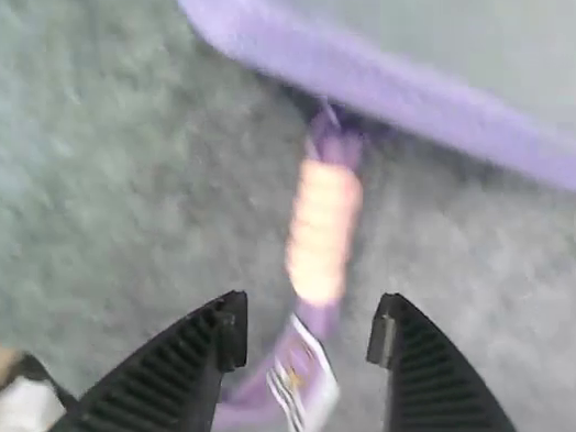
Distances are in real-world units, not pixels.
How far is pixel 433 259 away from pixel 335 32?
7.3 cm

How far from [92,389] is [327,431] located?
115mm

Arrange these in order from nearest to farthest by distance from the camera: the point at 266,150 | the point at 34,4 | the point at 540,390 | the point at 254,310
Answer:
the point at 34,4 → the point at 266,150 → the point at 254,310 → the point at 540,390

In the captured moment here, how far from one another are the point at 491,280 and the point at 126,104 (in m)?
0.12

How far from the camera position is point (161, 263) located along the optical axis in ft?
0.45

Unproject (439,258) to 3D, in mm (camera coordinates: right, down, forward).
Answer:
(45, 13, 147)

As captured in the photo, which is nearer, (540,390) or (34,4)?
(34,4)

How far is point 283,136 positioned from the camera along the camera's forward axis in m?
0.12

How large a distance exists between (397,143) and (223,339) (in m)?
0.07

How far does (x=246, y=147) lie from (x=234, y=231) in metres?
0.03

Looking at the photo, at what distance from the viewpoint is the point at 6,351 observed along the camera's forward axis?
0.482 ft

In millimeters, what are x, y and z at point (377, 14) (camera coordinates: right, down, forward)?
(20, -44, 111)

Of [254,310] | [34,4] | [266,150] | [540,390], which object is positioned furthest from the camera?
[540,390]

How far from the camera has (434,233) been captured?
0.469 ft

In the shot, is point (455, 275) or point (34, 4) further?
point (455, 275)

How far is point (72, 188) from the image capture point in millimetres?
123

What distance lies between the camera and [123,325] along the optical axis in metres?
0.15

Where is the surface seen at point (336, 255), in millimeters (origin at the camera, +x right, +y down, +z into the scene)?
(14, 11, 141)

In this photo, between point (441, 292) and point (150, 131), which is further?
point (441, 292)

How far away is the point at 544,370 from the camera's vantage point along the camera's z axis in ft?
0.59

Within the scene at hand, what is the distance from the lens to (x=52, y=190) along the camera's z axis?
123mm

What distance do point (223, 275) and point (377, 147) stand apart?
0.183 feet

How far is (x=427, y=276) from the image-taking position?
0.494 feet
